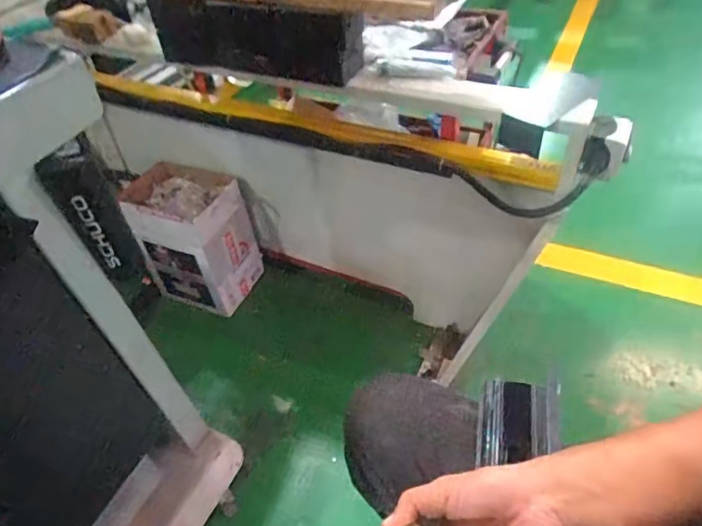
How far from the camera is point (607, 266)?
1.608 metres

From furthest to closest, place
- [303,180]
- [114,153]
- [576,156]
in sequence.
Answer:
[114,153] → [303,180] → [576,156]

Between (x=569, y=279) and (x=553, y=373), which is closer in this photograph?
(x=553, y=373)

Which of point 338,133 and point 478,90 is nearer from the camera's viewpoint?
point 478,90

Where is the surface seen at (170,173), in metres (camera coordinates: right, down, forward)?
(-0.529, -0.262, 1.549)

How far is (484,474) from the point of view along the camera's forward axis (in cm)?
42.0

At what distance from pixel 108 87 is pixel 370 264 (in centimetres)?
88.3

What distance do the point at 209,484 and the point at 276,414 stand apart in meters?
0.267

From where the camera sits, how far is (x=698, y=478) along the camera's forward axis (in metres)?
0.370

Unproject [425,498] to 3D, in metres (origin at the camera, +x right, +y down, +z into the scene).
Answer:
(0.060, 0.189, 0.426)

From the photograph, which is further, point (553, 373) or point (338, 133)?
point (553, 373)

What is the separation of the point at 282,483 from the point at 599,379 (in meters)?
0.849

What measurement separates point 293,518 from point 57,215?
831mm

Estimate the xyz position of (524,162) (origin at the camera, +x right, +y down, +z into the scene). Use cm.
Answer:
(32.8, -19.0, 100.2)

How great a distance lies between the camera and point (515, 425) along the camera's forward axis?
543 mm

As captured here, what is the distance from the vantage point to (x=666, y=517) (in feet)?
1.217

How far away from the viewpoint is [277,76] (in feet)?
3.683

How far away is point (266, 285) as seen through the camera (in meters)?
1.728

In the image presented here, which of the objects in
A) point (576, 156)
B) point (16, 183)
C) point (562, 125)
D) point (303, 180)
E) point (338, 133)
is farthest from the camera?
point (303, 180)

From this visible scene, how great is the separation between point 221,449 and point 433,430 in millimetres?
743

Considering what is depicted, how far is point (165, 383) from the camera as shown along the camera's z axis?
3.410 feet

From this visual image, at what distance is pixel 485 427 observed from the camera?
1.795 ft

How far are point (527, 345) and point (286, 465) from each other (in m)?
0.707
